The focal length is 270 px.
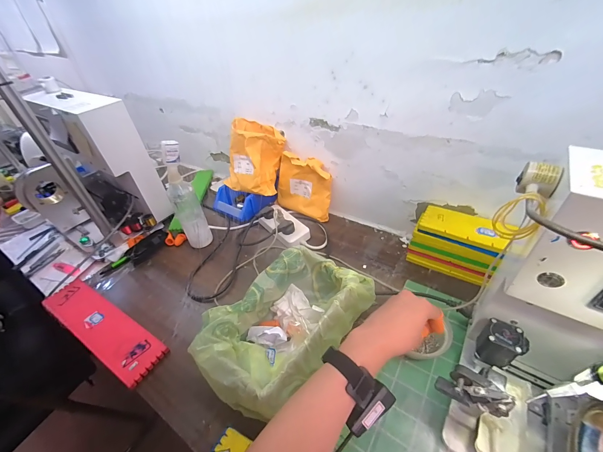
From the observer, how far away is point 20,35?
1.165m

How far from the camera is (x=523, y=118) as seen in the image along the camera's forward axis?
439 mm

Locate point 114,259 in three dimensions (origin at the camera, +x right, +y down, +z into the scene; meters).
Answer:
(-0.489, 0.086, 0.701)

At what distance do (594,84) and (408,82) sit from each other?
253mm

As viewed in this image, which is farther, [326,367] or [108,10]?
[108,10]

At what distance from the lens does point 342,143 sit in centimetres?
64.2

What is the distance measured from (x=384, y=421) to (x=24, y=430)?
857 millimetres

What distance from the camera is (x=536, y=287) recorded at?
0.305 m

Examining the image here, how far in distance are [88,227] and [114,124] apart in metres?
0.342

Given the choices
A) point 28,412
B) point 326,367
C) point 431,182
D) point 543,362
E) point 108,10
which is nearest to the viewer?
point 326,367

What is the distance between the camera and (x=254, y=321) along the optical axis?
1.550ft

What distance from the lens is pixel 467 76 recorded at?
0.446m

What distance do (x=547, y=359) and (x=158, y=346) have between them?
0.652 m

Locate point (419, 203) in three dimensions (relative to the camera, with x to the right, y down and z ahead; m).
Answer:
(0.275, -0.052, 0.622)

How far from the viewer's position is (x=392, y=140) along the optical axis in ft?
1.863

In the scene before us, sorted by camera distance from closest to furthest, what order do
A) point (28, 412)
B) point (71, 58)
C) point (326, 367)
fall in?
point (326, 367)
point (28, 412)
point (71, 58)

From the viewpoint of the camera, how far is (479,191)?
20.98 inches

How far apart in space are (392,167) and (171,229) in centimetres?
59.6

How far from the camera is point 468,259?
0.536m

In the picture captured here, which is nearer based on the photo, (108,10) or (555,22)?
(555,22)

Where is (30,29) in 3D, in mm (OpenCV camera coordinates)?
(-1143, -831, 1131)

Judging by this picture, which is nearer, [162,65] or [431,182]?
[431,182]

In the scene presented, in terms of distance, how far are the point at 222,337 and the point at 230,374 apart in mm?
59
